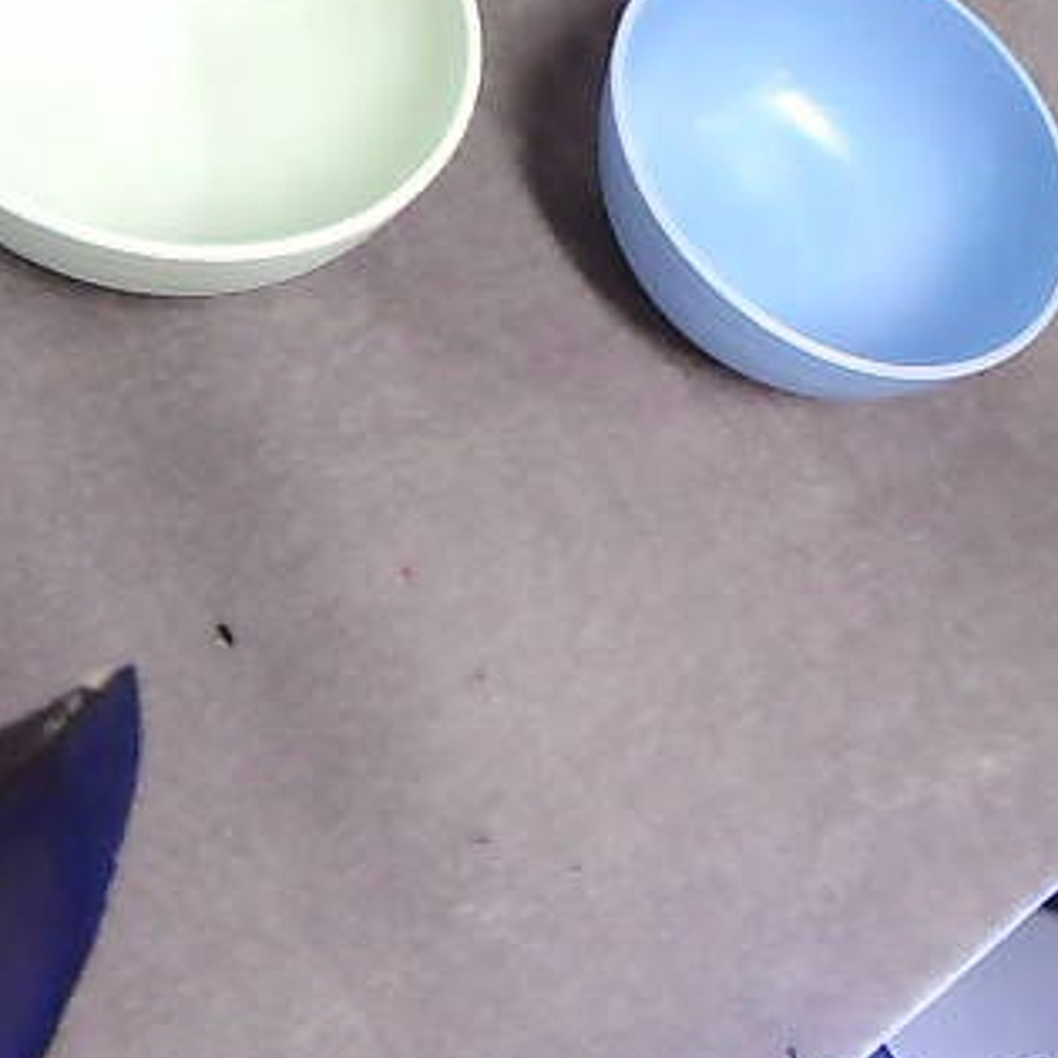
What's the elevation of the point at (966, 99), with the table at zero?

About 0.041 m.

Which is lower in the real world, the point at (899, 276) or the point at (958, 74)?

The point at (899, 276).

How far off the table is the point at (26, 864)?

About 0.230 m.

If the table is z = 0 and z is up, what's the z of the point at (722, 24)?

About 0.034 m.

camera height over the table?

About 0.335 m.

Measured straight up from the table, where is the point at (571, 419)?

About 0.000 m.

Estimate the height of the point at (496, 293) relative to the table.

About 0.000 m.

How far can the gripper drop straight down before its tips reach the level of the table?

About 0.221 m.

